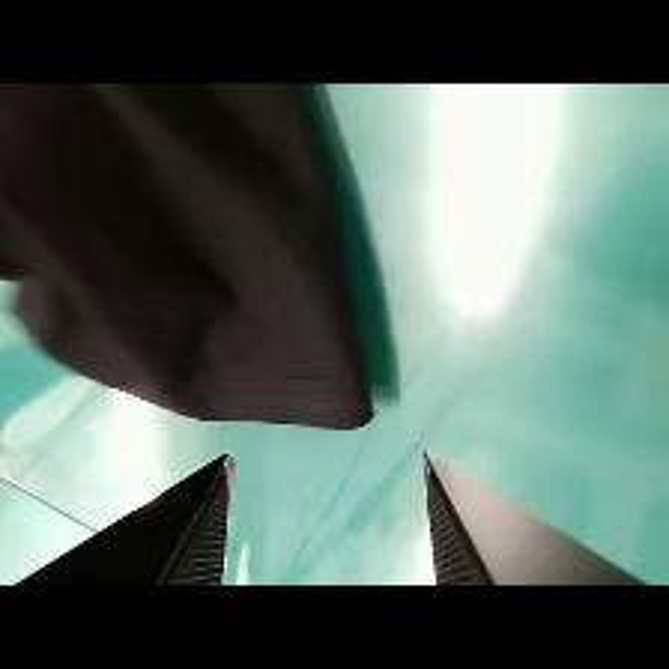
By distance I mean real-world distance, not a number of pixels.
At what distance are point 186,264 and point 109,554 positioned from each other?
5.72 inches

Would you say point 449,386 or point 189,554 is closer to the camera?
point 189,554

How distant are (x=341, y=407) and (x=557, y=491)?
0.074 metres

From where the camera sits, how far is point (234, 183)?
208 mm

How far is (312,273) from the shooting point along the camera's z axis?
0.710 feet

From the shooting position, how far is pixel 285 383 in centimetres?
24.7

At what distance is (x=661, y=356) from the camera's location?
6.99 inches

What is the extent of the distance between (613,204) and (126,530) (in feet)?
0.446

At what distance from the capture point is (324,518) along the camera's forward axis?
11.30 inches

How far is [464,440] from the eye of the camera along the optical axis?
22.5 centimetres

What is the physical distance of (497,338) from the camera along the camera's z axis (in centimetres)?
20.2

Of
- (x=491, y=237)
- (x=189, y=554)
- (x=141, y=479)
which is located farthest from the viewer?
(x=141, y=479)

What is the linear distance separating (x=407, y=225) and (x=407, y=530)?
0.392 ft

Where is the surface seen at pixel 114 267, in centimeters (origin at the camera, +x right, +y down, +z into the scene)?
(-6.4, -3.8, 24.8)

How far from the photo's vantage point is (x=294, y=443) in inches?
10.89

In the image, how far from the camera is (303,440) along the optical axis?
273 millimetres

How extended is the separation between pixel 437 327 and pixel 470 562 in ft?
0.290

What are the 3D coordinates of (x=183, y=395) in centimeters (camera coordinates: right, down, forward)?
(-4.3, 1.0, 27.8)

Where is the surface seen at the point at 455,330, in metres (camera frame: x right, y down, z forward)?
(0.050, -0.013, 0.209)

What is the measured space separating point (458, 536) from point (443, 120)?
108 mm

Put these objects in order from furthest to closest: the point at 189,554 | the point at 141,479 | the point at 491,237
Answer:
the point at 141,479, the point at 491,237, the point at 189,554

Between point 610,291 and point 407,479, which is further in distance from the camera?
point 407,479
